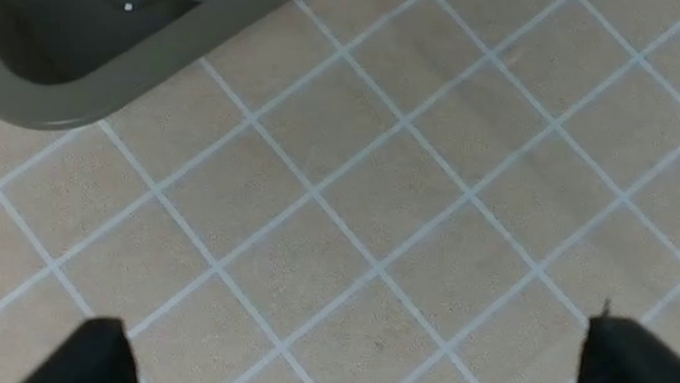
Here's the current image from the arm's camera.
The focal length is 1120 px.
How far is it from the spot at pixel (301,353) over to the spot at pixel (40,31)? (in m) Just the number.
0.170

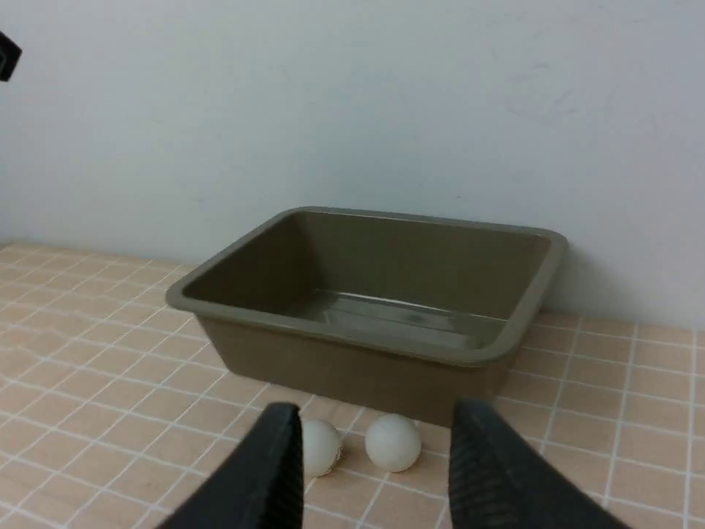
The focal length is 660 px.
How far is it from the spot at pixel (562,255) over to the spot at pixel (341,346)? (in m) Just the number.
0.210

